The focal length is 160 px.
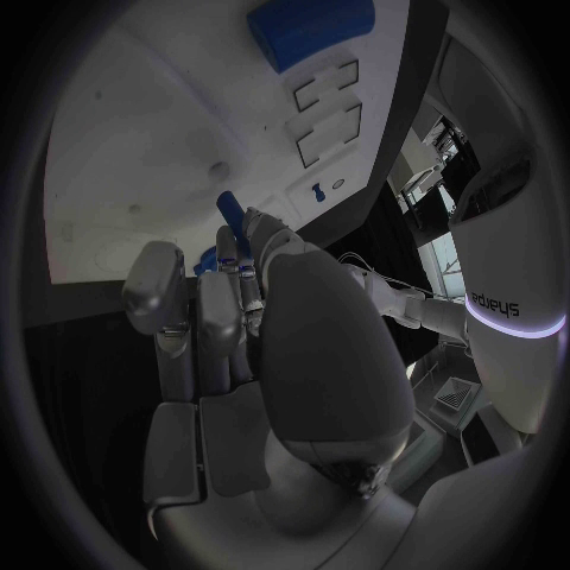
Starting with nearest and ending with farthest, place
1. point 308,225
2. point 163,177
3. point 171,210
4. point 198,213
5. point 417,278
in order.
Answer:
1. point 163,177
2. point 171,210
3. point 198,213
4. point 308,225
5. point 417,278

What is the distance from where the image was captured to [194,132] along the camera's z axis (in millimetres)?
74

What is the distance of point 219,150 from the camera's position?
9.6 cm

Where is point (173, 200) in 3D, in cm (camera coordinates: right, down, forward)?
(-9.1, -5.7, 10.9)

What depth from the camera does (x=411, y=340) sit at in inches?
46.51

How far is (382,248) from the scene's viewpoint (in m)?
1.269

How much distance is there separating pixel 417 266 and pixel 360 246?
0.606m

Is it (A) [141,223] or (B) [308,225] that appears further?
(B) [308,225]

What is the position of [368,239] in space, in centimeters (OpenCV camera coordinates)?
(78.7, -32.5, 129.4)

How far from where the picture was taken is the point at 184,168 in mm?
91

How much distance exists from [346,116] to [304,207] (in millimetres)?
161

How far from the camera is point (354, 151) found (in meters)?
0.175

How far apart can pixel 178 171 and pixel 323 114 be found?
0.119 m

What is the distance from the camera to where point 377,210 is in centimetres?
125.9

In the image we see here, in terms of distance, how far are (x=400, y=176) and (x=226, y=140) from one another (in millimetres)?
1649

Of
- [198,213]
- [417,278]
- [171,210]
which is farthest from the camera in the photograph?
[417,278]

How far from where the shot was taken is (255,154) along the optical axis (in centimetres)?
13.0

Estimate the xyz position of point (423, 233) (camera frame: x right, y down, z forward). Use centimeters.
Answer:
(146.8, -42.1, 123.2)

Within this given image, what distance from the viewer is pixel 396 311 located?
518 millimetres

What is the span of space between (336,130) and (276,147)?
0.194ft

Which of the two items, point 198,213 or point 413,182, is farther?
point 413,182

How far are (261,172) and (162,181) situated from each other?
0.328 ft

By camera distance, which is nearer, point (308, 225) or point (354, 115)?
point (354, 115)
